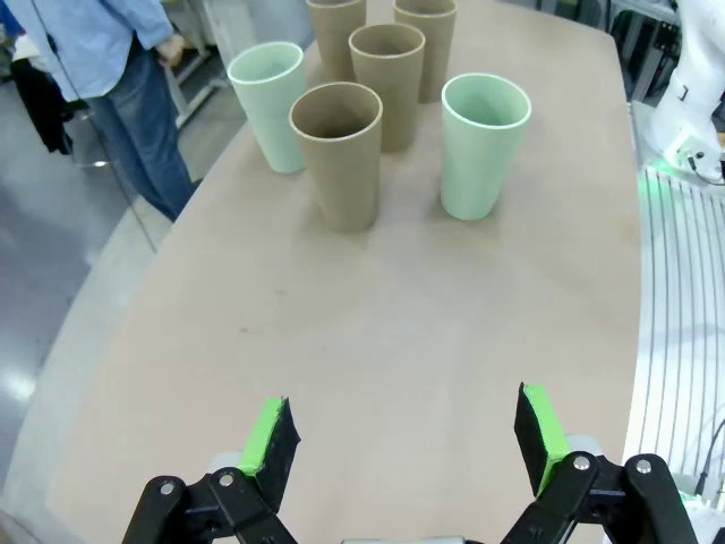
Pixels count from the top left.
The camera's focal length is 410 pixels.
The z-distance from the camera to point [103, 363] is 16.3 inches.
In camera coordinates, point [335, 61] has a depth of 23.9 inches.
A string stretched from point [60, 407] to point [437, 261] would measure 56.9 inches.
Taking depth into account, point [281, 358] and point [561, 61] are 35.6 inches apart.
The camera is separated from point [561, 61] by 31.1 inches.
